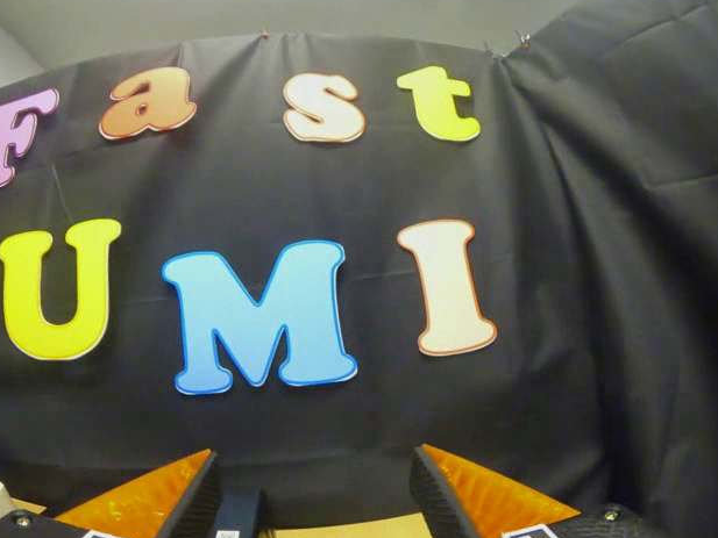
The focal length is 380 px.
How far does the point at (269,79) lie from the point of view of this shot, in cm? Tell me briefly.
From the lens, the point at (269,79) is about 75.8 cm away.
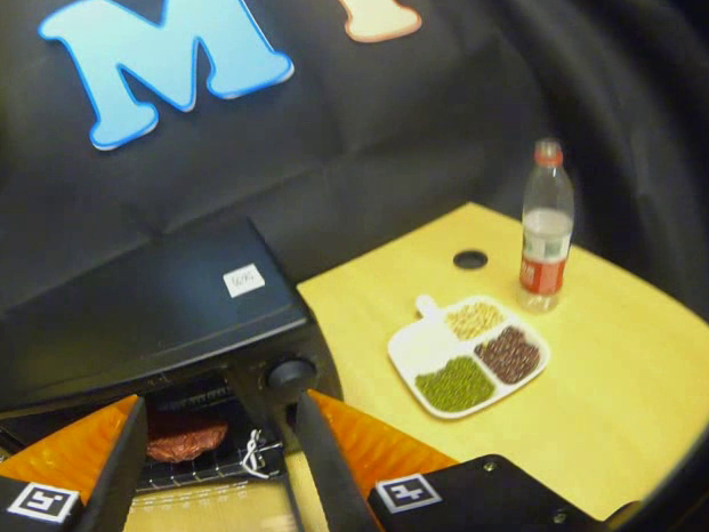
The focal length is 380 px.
How far does the point at (71,450) lie from the point of view of this shot, in cm? Tell me briefly.
From the lens, the point at (71,450) is about 7.3 cm away.
